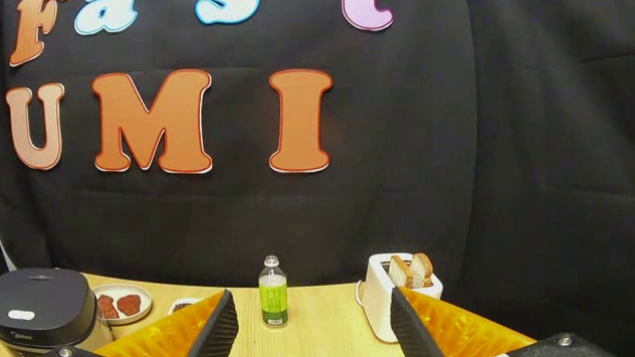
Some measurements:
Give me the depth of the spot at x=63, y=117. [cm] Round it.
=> 77cm
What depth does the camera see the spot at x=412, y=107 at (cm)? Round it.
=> 94cm
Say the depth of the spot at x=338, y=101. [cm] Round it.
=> 90cm
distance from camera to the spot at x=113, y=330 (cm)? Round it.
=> 57cm
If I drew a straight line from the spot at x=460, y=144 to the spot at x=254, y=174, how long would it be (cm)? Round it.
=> 67cm
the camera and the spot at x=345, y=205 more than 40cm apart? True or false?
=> true
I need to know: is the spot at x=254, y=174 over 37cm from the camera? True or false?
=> true
